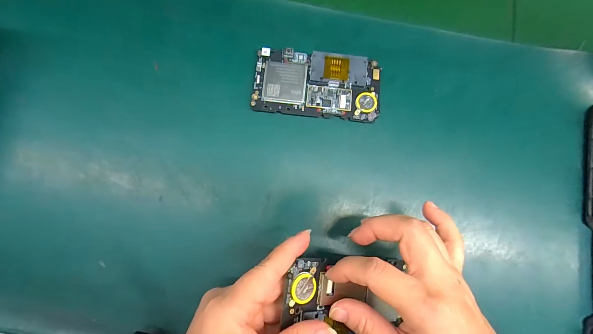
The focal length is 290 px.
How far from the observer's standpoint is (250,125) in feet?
0.942

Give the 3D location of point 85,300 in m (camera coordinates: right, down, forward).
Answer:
(-0.175, 0.110, 0.243)

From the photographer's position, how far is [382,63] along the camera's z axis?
11.83 inches

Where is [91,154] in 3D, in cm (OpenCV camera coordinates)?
(-19.4, -1.2, 27.8)

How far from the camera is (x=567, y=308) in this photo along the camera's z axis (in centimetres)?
27.2

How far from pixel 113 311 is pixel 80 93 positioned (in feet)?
0.682

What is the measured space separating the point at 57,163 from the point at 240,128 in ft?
0.570

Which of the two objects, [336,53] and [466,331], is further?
[336,53]

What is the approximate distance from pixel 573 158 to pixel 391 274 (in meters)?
0.262

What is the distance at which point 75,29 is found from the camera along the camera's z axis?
29.8 centimetres

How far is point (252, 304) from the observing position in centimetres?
17.3

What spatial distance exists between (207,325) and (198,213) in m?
0.122

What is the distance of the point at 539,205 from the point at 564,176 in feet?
0.141

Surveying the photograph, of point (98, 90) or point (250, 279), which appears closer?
point (250, 279)

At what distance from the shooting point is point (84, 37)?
0.297 meters

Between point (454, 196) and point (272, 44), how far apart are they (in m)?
0.237

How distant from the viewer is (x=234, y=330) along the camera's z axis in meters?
0.164

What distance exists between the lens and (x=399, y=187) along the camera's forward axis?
0.925 ft

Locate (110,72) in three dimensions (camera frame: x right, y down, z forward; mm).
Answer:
(-187, -94, 294)

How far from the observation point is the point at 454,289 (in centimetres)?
17.7

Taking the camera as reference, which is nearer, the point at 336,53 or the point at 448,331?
the point at 448,331
